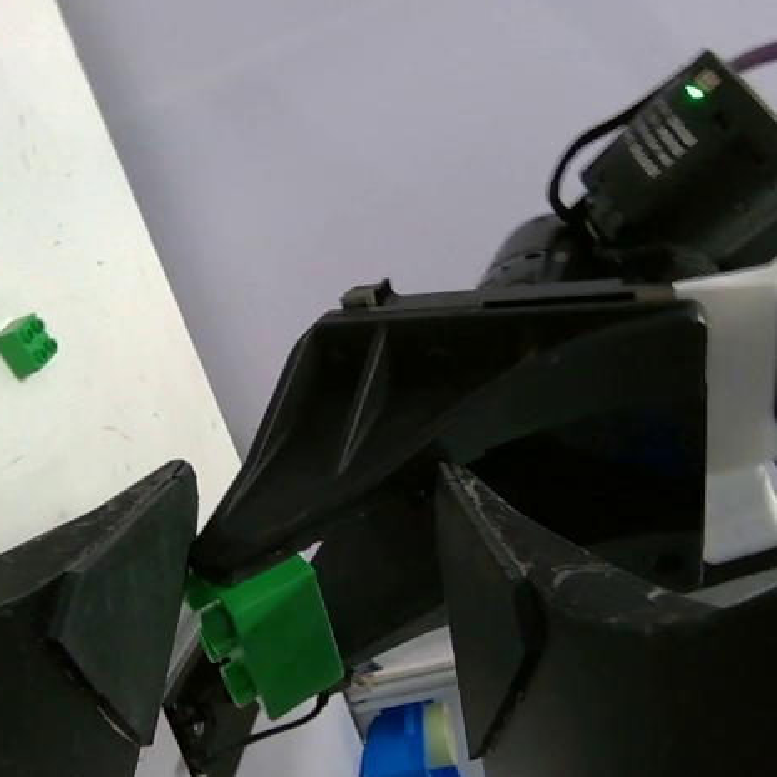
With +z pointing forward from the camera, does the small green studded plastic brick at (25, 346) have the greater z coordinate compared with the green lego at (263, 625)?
Yes
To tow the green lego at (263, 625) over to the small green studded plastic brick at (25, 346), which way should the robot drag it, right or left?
Left
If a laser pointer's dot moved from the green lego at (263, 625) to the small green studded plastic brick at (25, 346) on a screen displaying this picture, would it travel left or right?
Left
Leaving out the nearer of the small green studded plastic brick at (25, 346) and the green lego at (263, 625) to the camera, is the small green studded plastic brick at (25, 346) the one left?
Yes
